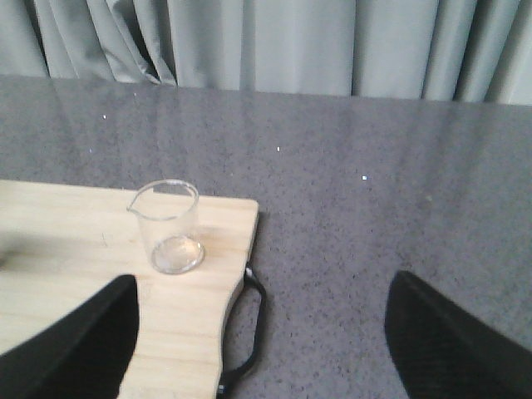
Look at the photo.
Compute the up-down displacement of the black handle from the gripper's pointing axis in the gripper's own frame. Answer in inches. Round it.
Down 5in
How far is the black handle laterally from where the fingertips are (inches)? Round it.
Left 1in
